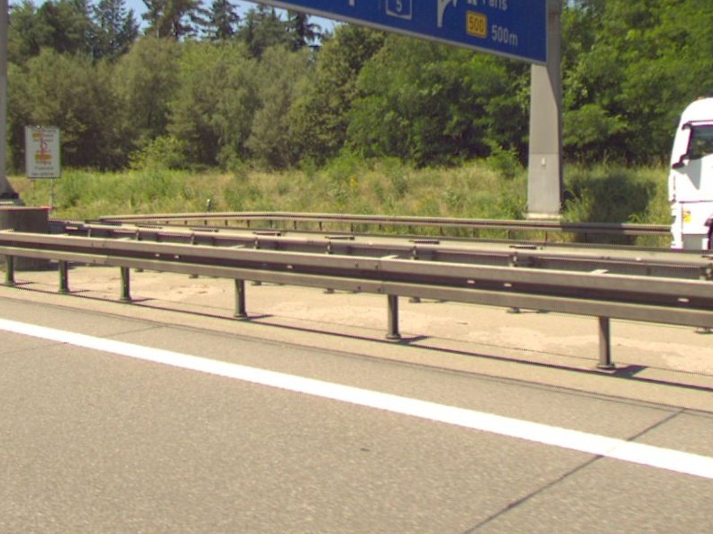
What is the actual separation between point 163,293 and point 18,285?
2.21 m

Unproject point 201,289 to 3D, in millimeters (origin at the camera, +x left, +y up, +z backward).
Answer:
(2030, -278, -11801)

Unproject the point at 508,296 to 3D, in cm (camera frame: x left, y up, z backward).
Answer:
(-114, -21, -683)

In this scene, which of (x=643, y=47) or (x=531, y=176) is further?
(x=643, y=47)

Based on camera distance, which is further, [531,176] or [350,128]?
[350,128]

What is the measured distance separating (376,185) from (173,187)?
1363cm

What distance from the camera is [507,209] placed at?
99.8ft

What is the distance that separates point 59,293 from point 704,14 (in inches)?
1469

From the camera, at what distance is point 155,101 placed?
254 ft

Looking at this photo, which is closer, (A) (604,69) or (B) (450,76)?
(A) (604,69)

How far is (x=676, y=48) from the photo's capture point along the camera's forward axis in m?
34.3

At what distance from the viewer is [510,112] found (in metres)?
39.1

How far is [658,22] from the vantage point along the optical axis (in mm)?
37691

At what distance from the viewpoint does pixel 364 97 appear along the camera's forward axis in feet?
161

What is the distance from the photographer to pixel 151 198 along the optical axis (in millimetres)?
44817

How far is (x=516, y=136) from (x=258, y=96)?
127ft

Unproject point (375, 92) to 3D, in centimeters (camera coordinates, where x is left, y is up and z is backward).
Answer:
(-106, 936, -4893)

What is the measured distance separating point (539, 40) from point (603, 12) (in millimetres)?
12178

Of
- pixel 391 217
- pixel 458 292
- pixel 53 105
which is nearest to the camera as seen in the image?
pixel 458 292

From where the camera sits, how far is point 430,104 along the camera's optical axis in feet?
134

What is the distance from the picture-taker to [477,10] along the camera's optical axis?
2491 cm

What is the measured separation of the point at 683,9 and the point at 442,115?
11.5 m

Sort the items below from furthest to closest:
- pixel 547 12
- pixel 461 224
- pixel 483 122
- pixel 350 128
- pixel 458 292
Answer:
pixel 350 128 → pixel 483 122 → pixel 461 224 → pixel 547 12 → pixel 458 292
